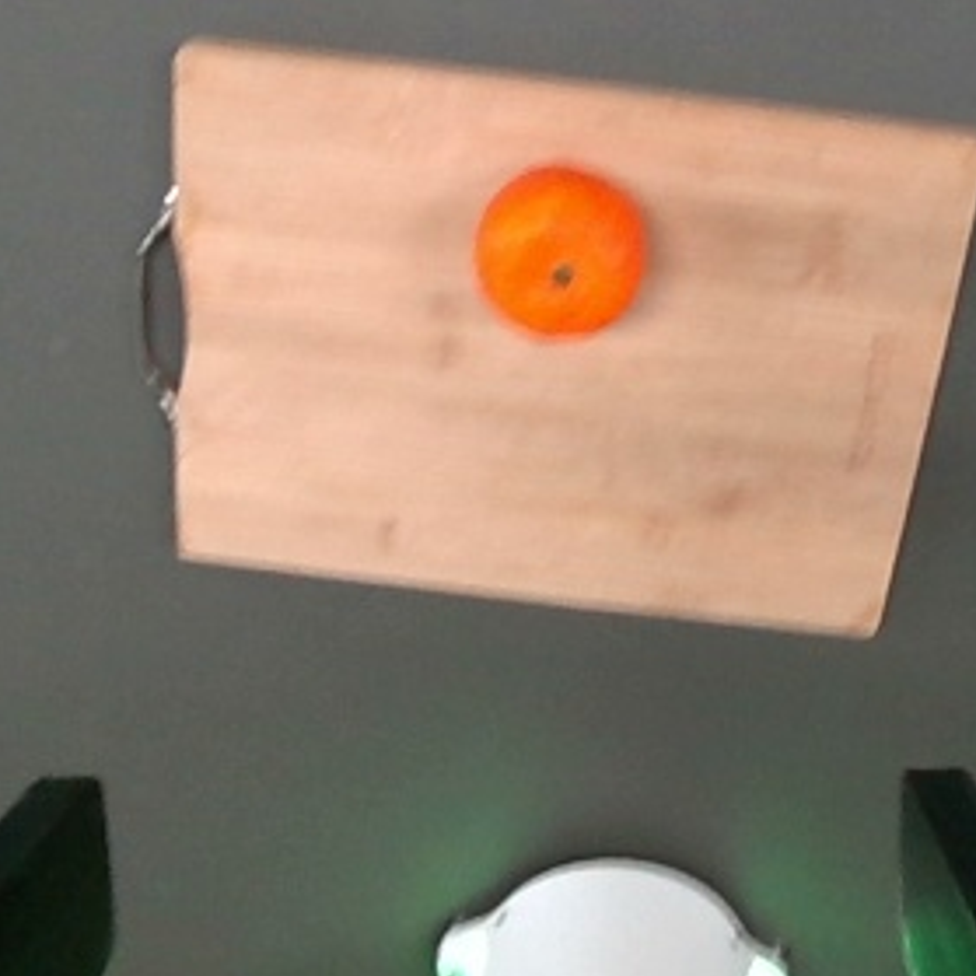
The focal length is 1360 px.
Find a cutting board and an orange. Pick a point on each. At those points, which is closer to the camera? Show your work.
Cutting board: pixel (704, 456), depth ≈ 60.4 cm
Orange: pixel (564, 229), depth ≈ 51.1 cm
Depths: 51.1 < 60.4
Closer: orange
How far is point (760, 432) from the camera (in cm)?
59.9
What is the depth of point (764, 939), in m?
0.721
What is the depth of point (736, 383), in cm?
59.0
